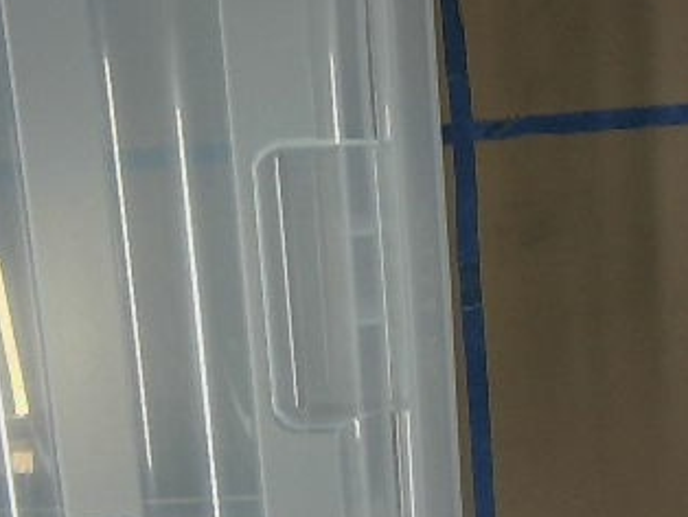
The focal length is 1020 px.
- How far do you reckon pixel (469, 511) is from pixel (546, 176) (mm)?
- about 172 mm
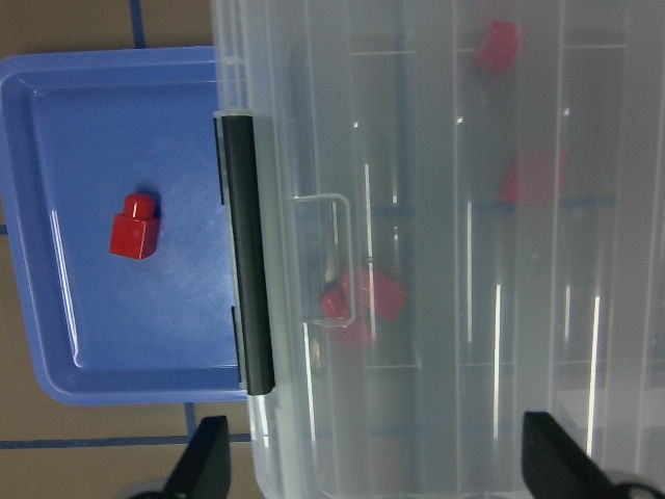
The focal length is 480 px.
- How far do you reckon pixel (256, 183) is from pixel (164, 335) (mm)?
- about 269 mm
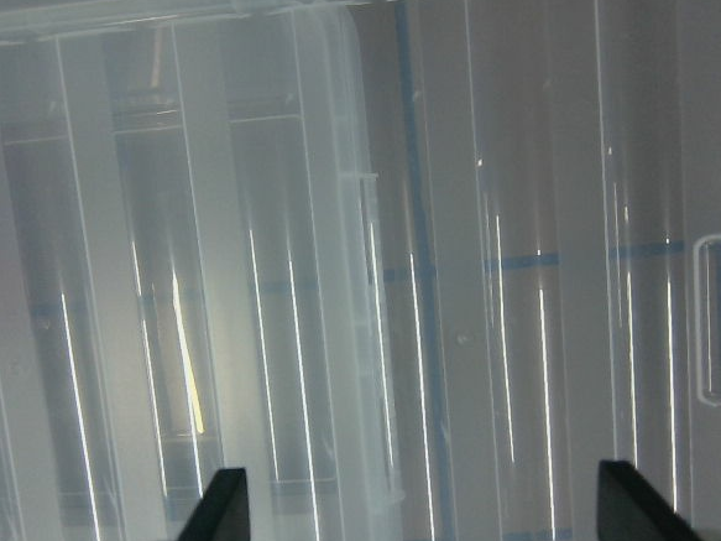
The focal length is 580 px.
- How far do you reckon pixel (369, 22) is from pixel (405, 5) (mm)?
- about 31 mm
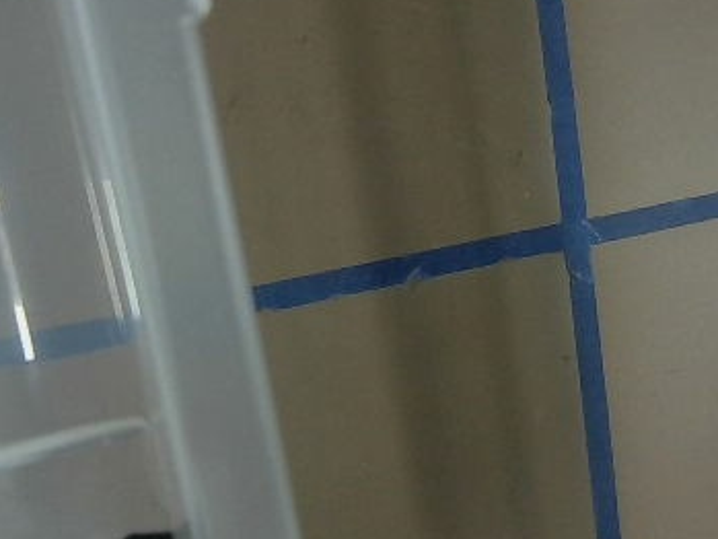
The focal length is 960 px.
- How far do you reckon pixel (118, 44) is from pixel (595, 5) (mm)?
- about 162 mm
